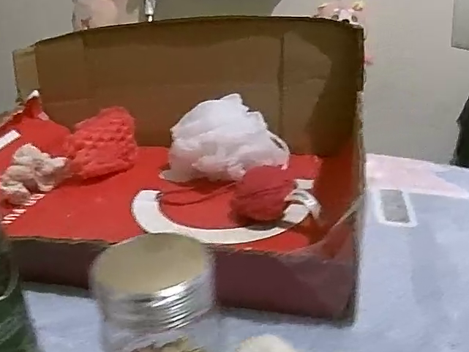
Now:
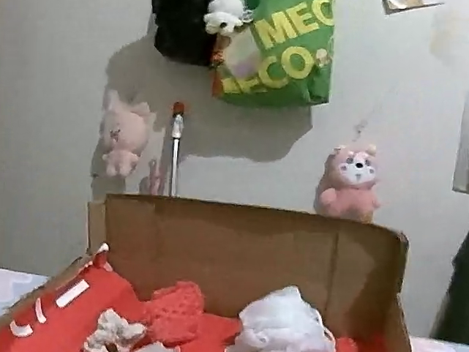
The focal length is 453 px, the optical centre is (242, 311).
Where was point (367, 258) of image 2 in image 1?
[322, 58]
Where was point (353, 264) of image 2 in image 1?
[306, 67]
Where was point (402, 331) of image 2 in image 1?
[359, 121]
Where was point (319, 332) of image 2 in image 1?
[263, 136]
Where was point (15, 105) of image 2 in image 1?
out of view
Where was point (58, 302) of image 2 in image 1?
out of view
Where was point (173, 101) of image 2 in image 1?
out of view
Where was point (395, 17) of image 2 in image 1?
out of view
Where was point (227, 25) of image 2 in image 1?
out of view
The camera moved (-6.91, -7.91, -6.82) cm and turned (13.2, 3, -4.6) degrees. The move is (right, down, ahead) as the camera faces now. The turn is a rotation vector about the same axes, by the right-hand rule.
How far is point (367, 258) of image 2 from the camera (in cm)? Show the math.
Same point in image 1: (322, 58)
Lens distortion: too large to triangulate
Depth by eye ≈ 47.7 cm
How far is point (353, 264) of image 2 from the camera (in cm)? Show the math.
Same point in image 1: (306, 67)
Lens distortion: too large to triangulate
Depth by eye ≈ 48.4 cm
